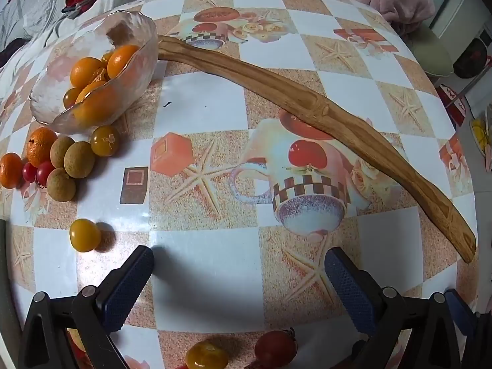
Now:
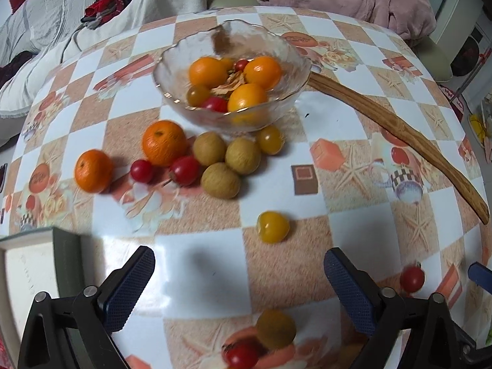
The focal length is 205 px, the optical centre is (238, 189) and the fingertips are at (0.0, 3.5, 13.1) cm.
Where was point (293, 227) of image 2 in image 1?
[111, 239]
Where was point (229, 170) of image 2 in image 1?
[63, 175]
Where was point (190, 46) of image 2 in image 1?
[87, 44]
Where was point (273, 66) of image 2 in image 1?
[129, 54]
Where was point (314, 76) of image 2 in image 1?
[196, 54]
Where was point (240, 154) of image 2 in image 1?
[66, 159]
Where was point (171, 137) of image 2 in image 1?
[38, 144]
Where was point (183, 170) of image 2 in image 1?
[43, 173]
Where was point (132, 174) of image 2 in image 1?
[24, 174]
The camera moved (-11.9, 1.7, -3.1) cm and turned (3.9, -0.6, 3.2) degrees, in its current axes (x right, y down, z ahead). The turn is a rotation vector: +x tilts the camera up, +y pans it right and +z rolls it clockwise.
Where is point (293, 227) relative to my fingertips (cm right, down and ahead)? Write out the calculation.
In image 1: (111, 239)
Lens distortion: too large to triangulate
Estimated depth ≈ 14.2 cm
Right of the camera ≈ 3.9 cm
Down from the camera ≈ 2.8 cm
Offset = (right, down, depth) - fingertips = (3.9, 2.8, 14.2) - (0.0, 3.5, 13.1) = (3.9, -0.7, 1.1) cm
Between the fingers? maybe
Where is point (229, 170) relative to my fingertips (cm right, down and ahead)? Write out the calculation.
In image 1: (63, 175)
Lens distortion: too large to triangulate
Estimated depth ≈ 13.7 cm
Right of the camera = (x - centre x) * depth / focal length = (229 - 238) * 13.7 / 205 = -0.6 cm
Down from the camera = (y - centre y) * depth / focal length = (170 - 189) * 13.7 / 205 = -1.3 cm
Offset = (right, down, depth) - fingertips = (-0.6, -1.3, 13.7) - (0.0, 3.5, 13.1) = (-0.6, -4.8, 0.6) cm
Between the fingers? no
